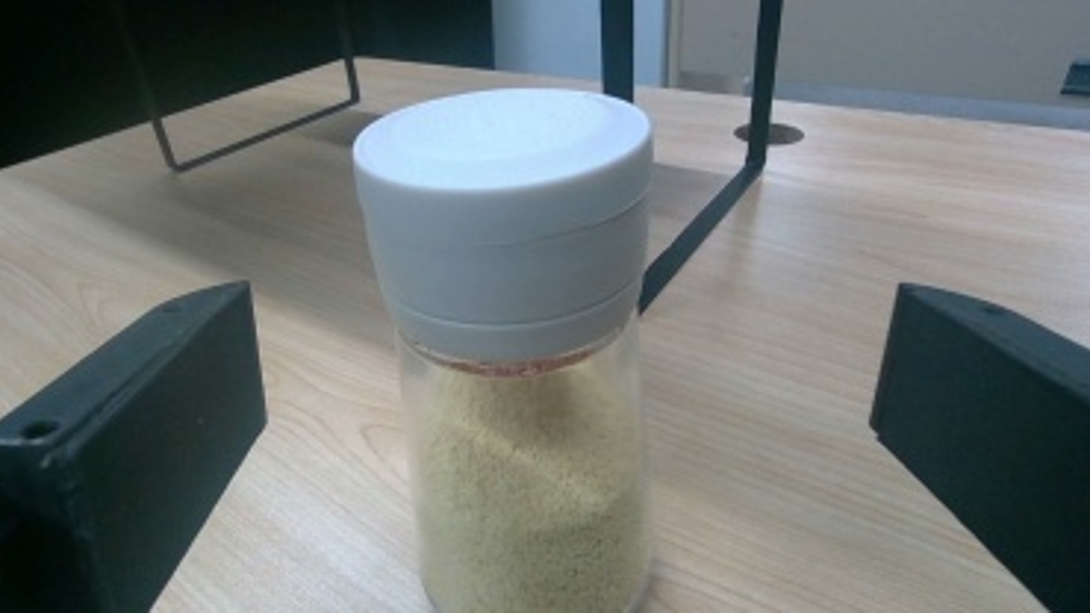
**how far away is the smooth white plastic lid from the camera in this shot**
10.8 cm.

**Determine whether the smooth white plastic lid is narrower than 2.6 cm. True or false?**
False.

